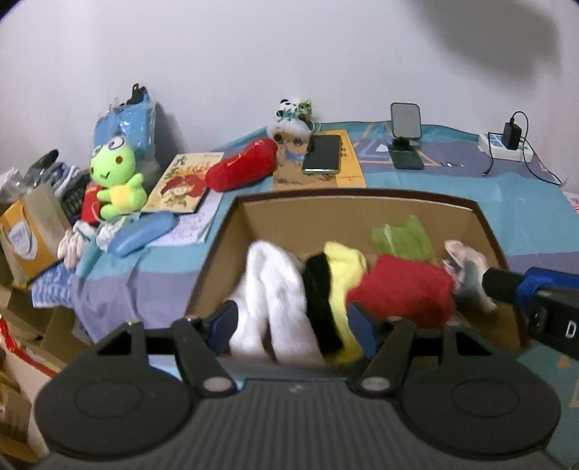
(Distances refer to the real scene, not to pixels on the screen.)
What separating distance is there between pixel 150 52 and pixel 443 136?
0.796 m

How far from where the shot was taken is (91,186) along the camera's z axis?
1.757 ft

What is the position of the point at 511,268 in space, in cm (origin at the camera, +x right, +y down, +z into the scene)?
(33.7, 4.4, 32.6)

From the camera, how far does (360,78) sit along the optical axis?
21.26 inches

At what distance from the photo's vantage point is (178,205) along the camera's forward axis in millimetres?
505

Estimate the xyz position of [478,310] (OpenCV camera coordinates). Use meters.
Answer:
(0.188, 0.073, 0.229)

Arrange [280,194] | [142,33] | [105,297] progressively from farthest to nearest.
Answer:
[142,33], [105,297], [280,194]

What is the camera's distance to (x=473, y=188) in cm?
45.3

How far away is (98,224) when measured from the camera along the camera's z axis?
1.679ft

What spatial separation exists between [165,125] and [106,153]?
0.787ft

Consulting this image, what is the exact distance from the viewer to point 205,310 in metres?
0.256

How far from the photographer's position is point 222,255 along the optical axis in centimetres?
29.6

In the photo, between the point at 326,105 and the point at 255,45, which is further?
the point at 326,105

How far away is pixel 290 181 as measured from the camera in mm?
509

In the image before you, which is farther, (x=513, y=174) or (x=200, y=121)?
(x=200, y=121)

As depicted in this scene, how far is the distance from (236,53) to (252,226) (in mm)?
448

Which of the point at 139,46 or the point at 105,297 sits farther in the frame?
the point at 139,46

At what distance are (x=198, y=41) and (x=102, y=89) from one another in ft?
1.100

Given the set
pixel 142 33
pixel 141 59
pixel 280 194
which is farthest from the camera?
pixel 141 59

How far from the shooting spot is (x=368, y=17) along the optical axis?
1.387ft

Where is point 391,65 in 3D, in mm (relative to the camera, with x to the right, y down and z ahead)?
(217, -405, 504)

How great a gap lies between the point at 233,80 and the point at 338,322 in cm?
58.6
